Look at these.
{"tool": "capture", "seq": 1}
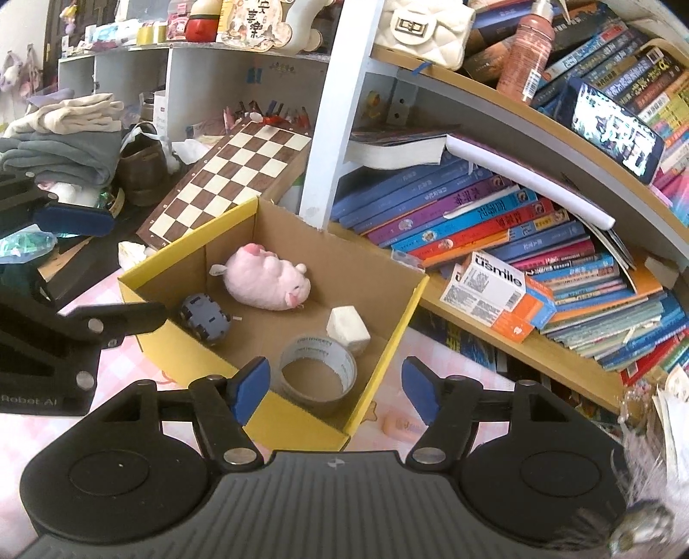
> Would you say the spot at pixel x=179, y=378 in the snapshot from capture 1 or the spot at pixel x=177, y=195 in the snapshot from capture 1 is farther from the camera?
The spot at pixel x=177, y=195 in the snapshot from capture 1.
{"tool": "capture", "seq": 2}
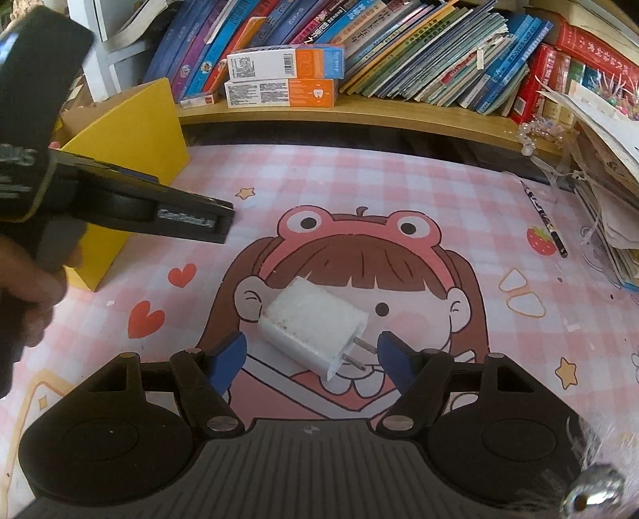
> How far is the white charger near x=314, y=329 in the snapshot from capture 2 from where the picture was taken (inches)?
The camera is 6.3 in from the white charger near x=314, y=329 in the snapshot from capture 2.
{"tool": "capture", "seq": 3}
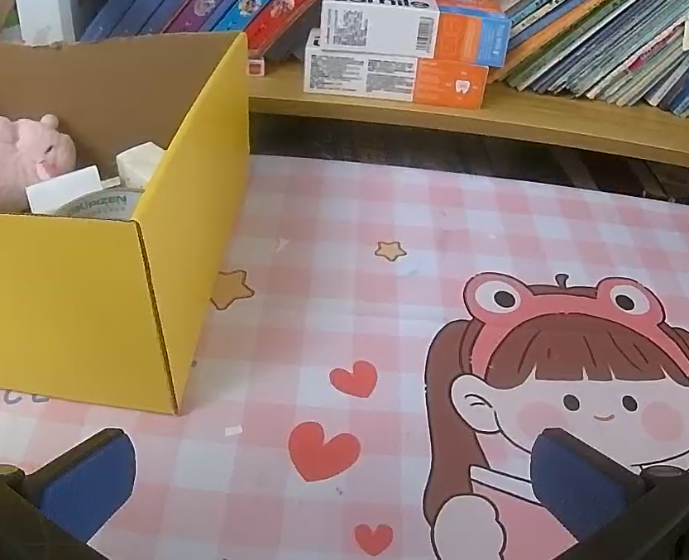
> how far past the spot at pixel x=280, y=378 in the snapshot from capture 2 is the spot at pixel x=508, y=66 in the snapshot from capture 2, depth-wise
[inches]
by 4.1 in
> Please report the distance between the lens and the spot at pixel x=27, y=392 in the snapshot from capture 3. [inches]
The depth is 11.6 in.
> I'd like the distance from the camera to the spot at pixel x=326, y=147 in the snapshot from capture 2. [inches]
It's roughly 13.6 in from the lens.
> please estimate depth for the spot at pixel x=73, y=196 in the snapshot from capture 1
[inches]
The camera is 13.4 in from the spot at pixel x=73, y=196 in the snapshot from capture 1.
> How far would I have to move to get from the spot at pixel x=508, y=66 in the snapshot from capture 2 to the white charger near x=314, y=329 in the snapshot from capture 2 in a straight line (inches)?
~17.0 in
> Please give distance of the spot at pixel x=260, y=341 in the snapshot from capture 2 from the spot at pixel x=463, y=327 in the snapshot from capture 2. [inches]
I get 5.4 in.
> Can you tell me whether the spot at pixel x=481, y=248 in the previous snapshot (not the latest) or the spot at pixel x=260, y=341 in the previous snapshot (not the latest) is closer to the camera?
Looks like the spot at pixel x=260, y=341 in the previous snapshot (not the latest).
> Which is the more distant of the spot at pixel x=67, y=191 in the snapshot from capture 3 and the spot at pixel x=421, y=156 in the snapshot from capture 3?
The spot at pixel x=421, y=156 in the snapshot from capture 3 is more distant.
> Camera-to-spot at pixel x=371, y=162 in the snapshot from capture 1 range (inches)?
Depth: 15.6 in.
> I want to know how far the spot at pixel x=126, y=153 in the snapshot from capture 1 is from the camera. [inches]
The spot at pixel x=126, y=153 in the snapshot from capture 1 sits about 16.1 in away.
